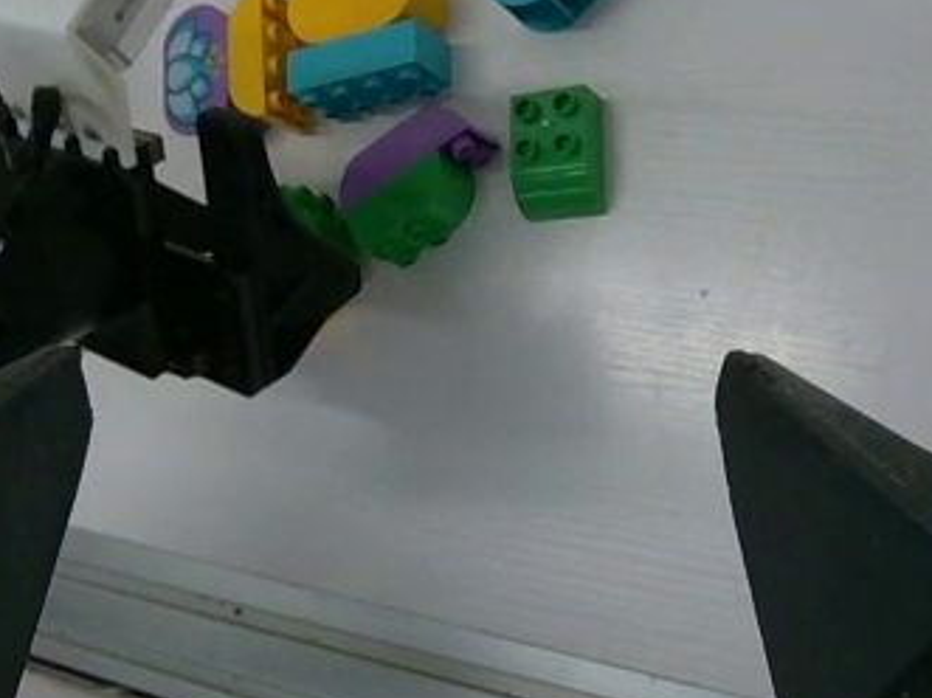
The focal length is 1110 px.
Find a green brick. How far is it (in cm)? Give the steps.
Pixel: (558, 122)
Opposite edges: (552, 87), (564, 219)
Apparent size = sqrt((564 - 552)^2 + (219 - 87)^2) = 133 px
Physical size ≈ 5.0 cm
Depth = focal length * physical size / apparent size = 1110 * 5.0 / 133 = 41.7 cm
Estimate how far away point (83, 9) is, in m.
0.328
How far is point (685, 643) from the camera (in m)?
0.381
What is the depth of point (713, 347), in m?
0.396
